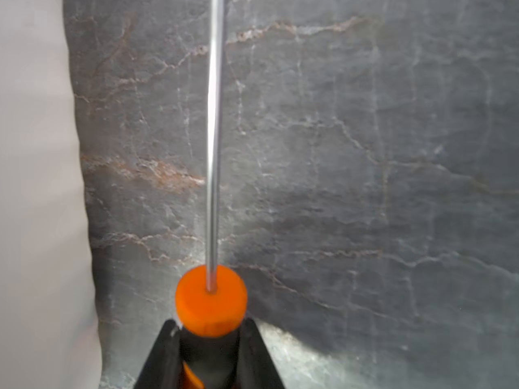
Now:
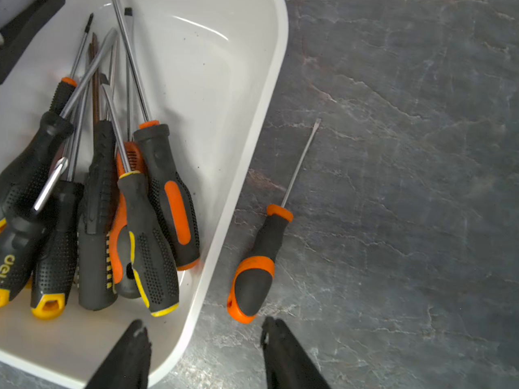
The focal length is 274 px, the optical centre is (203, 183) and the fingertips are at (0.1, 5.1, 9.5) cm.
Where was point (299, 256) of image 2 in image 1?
[265, 303]
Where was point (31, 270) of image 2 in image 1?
out of view
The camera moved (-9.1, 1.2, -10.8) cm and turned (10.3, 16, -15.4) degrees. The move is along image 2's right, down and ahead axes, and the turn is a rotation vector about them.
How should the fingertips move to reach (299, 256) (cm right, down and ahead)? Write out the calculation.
Match in image 1: (265, 303)
Lens distortion: small
With the camera's turn undone = (265, 303) rotated by (-10.3, -16, 15.4) degrees = (146, 369)
Disparity in x = 146 - 299 = -153 px
Pixels from centre = 146 - 203 = -57 px
Depth = (focal length * move right - pixels from centre * move ahead) / disparity = (274 * (-9.1) - (-57) * (-10.8)) / (-153) = (-2493.4 - 615.6) / (-153) = -3109 / (-153) = 20.3 cm
Right of the camera ~ 7.1 cm
Down from the camera ~ 5.0 cm
From the fingertips = (right, down, depth) - fingertips = (7.1, 5.0, 20.3) - (0.1, 5.1, 9.5) = (7.0, -0.1, 10.8) cm
If I closed now, would that point be between the fingertips? no
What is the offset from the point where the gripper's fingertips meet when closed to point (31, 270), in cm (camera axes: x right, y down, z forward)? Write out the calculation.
Match in image 1: out of view, so can't triangulate
Depth by eye ~ 17.8 cm
Right of the camera ~ -11.2 cm
Down from the camera ~ 5.3 cm
From the fingertips = (right, down, depth) - fingertips = (-11.2, 5.3, 17.8) - (0.1, 5.1, 9.5) = (-11.3, 0.2, 8.3) cm
If I closed now, would that point be between the fingertips? no
